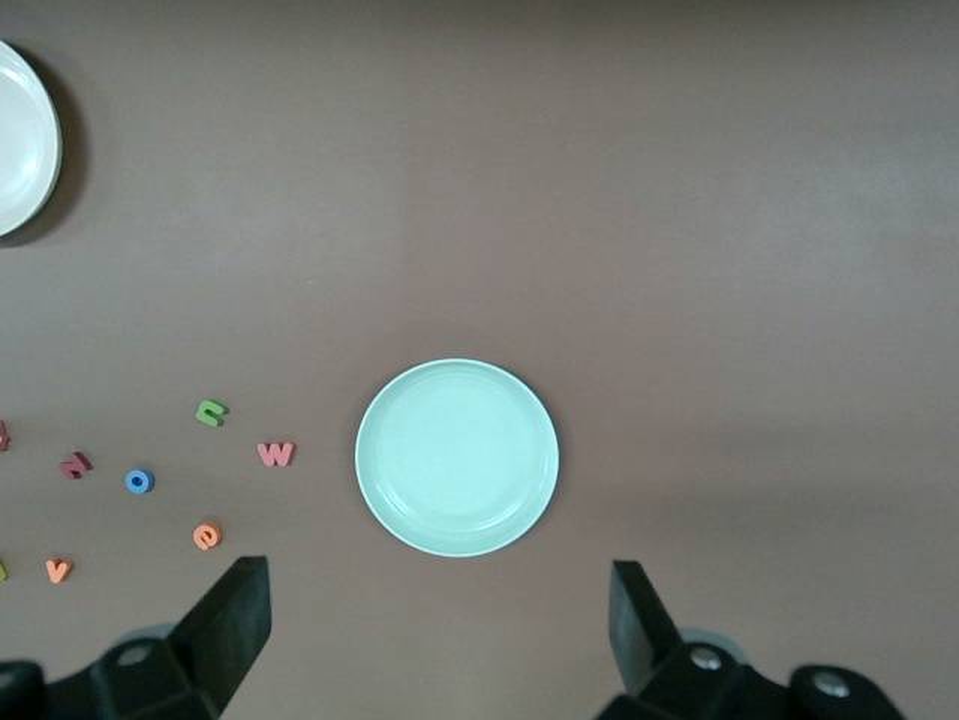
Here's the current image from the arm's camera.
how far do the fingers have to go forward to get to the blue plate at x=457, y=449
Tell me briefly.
41.2 cm or so.
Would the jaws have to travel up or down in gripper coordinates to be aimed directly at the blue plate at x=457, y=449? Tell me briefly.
Go down.
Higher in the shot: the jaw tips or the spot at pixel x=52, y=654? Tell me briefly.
In the shot, the jaw tips appear higher than the spot at pixel x=52, y=654.
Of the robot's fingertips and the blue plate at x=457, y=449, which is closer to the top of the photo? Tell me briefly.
The blue plate at x=457, y=449 is nearer the top of the photo than the robot's fingertips.
